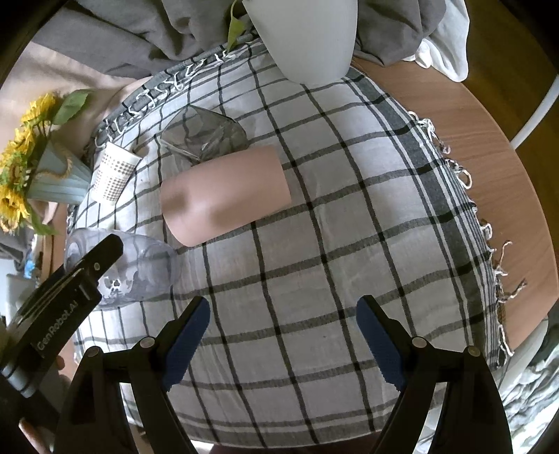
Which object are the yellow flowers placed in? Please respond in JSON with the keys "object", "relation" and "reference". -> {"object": "yellow flowers", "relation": "in", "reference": "grey vase"}
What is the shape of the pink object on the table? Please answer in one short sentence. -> The pink object is roughly rectangular with rounded corners.
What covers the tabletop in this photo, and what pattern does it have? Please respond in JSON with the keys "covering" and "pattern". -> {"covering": "cloth", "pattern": "checked"}
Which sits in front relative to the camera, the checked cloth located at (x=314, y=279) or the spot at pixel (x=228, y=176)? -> The spot at pixel (x=228, y=176)
